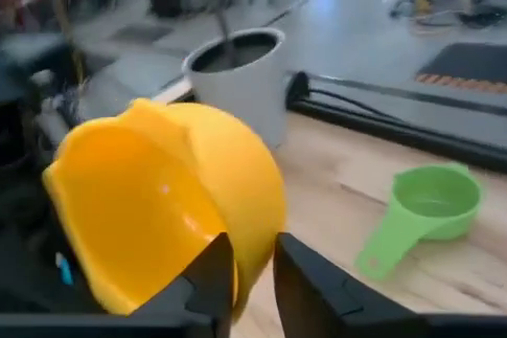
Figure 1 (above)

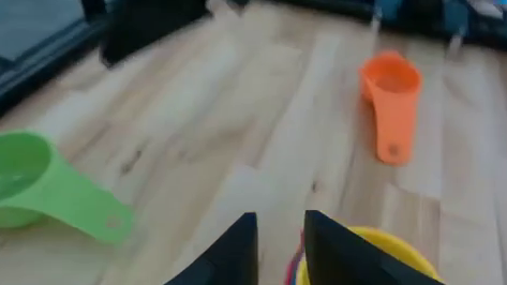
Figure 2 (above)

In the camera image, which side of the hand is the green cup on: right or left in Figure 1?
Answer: Right.
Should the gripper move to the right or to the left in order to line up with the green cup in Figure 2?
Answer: Left.
